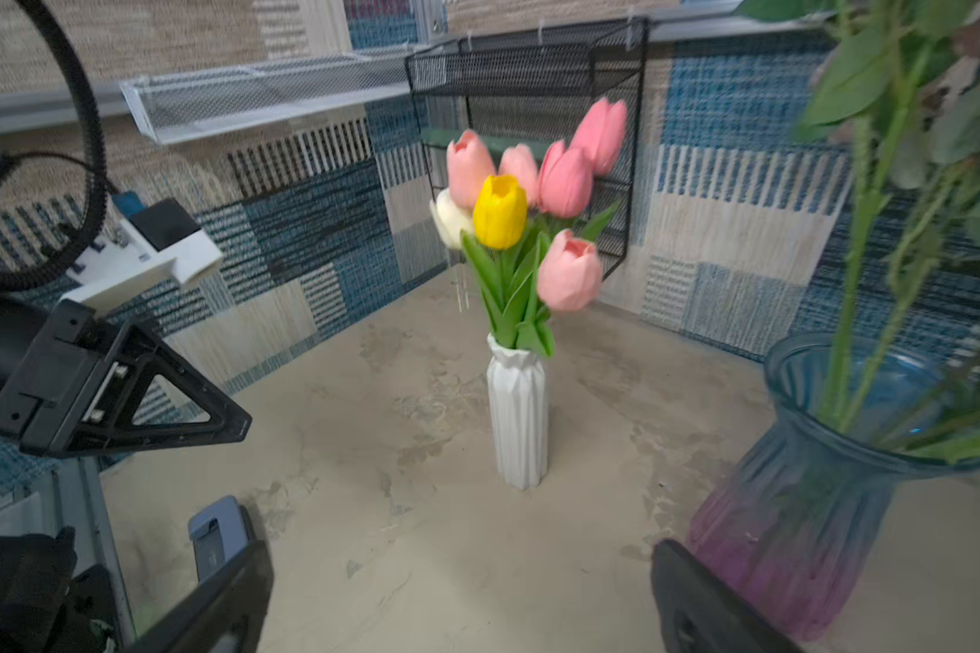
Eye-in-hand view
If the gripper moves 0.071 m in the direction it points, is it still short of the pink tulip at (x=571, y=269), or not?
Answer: Yep
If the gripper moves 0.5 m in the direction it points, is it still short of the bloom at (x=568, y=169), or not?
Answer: Nope
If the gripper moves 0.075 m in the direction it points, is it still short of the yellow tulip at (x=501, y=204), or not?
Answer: Yep
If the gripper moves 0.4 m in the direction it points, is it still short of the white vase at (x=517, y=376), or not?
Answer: Nope
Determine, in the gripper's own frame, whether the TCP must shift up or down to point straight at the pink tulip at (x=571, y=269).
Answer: Up
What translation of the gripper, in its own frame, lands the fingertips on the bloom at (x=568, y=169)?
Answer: Right: 0.066 m, up: 0.069 m and forward: 0.212 m
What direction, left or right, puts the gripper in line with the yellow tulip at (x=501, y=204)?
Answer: Right
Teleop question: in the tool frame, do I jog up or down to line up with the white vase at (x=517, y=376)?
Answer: Down
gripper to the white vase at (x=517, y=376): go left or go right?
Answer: Right
